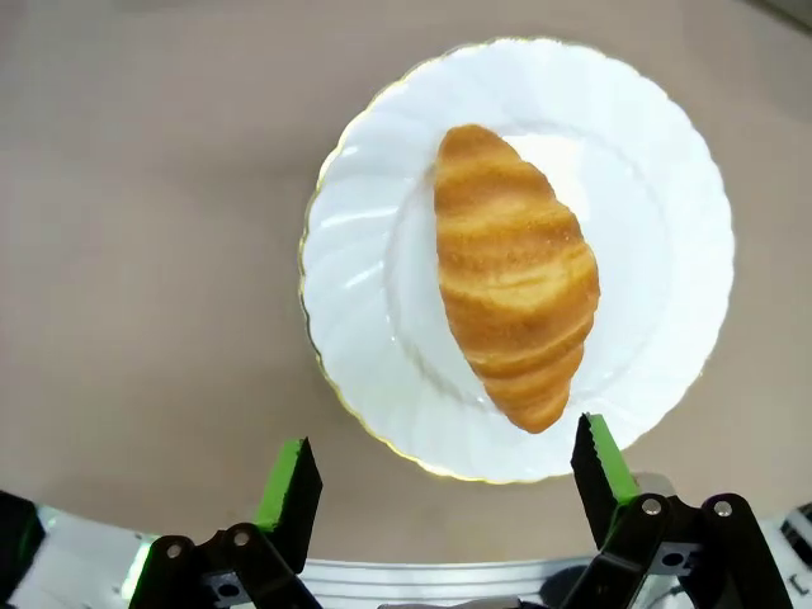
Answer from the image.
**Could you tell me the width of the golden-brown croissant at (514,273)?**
2.7 in

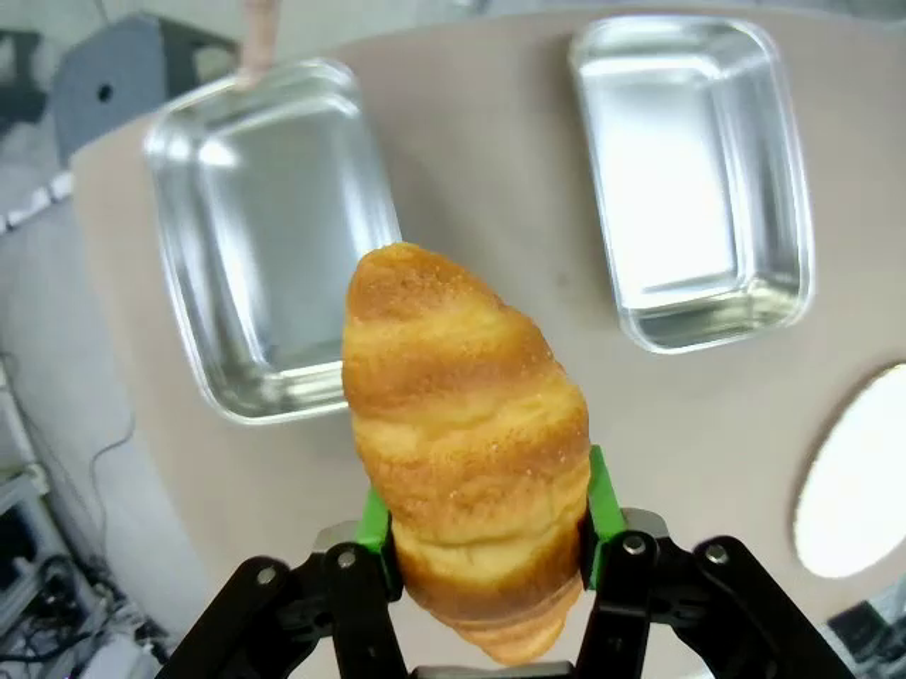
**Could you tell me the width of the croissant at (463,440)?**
2.2 in

